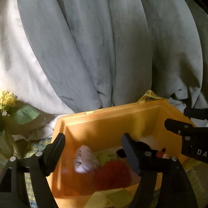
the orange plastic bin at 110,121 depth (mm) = 234
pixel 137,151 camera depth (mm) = 77
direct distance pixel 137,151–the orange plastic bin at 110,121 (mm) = 158
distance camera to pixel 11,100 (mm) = 186
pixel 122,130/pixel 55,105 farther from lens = pixel 55,105
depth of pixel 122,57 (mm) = 215
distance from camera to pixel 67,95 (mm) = 285
